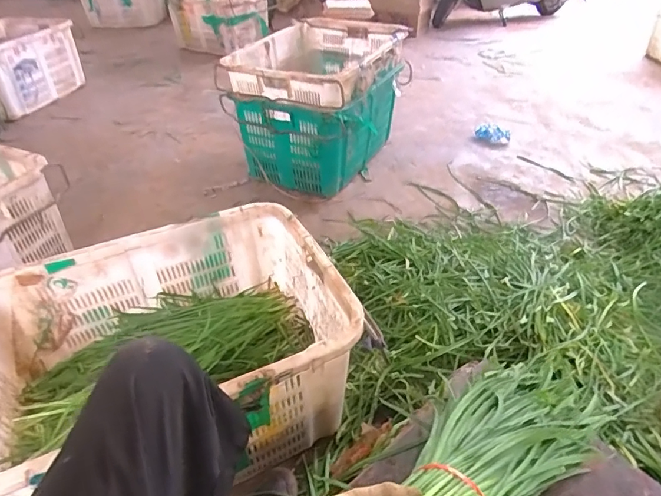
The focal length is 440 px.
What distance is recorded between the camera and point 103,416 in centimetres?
46.4

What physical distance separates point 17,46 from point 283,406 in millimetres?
2213

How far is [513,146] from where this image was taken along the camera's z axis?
81.09 inches

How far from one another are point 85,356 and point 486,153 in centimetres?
177.5

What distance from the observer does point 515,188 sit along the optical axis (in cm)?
178.5

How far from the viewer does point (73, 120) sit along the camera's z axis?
2.261 m

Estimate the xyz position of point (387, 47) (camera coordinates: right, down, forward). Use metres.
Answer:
(0.208, -0.732, 1.611)

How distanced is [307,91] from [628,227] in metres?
1.125

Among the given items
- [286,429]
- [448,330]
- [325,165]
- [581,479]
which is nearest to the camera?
[581,479]

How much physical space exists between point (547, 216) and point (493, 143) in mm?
636

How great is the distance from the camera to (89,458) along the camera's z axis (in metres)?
0.454

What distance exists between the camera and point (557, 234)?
148.4cm

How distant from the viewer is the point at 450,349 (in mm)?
1007

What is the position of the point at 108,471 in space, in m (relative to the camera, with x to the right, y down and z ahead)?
(-0.231, 0.232, 0.457)

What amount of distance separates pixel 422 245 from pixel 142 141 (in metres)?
1.644

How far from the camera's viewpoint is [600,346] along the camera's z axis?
1.052 metres

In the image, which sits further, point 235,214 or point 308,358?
point 235,214

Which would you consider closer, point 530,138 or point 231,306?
point 231,306

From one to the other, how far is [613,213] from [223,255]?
1319 mm

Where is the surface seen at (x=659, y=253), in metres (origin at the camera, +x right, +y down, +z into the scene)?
(0.946, 0.014, 1.269)

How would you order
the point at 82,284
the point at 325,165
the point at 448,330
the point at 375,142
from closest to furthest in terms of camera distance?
the point at 82,284
the point at 448,330
the point at 325,165
the point at 375,142

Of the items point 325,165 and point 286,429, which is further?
point 325,165

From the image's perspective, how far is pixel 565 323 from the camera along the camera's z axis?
107.2 cm
